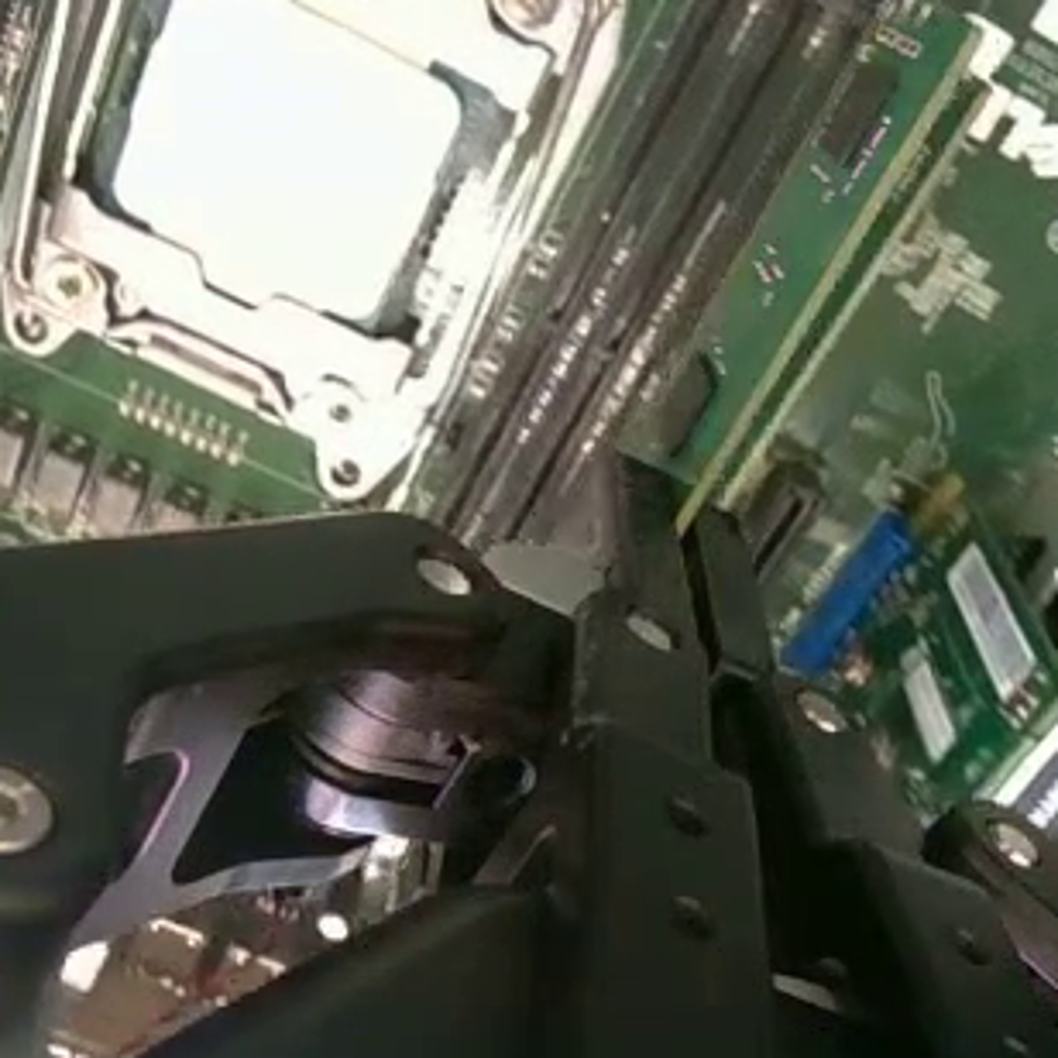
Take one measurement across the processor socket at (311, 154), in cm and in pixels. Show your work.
True size ≈ 7.7 cm
Edges: (33, 85), (540, 211)
Size in pixels = √((540 - 33)² + (211 - 85)²) = 522 px
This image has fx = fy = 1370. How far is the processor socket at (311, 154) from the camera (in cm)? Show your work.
Distance from the camera = focal length · true size / size in pixels = 1370 · 7.7 / 522 = 20.2 cm
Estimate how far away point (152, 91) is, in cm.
19.5
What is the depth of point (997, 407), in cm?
22.0
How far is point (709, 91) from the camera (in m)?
0.197
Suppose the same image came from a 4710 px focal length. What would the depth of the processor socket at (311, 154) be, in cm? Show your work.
Distance from the camera = focal length · true size / size in pixels = 4710 · 7.7 / 522 = 69.5 cm
